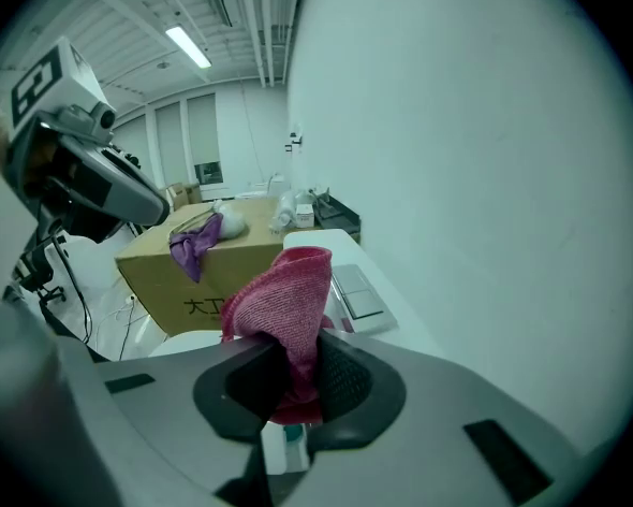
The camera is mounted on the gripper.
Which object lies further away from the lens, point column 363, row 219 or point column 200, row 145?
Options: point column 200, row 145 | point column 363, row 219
point column 200, row 145
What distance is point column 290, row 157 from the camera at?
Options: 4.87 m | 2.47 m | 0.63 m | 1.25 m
2.47 m
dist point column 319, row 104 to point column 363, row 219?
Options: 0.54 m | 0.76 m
0.76 m
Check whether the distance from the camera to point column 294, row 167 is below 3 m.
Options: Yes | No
Yes
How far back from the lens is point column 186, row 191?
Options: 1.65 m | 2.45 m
2.45 m
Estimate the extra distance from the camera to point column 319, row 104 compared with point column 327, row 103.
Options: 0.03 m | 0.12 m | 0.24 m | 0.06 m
0.12 m
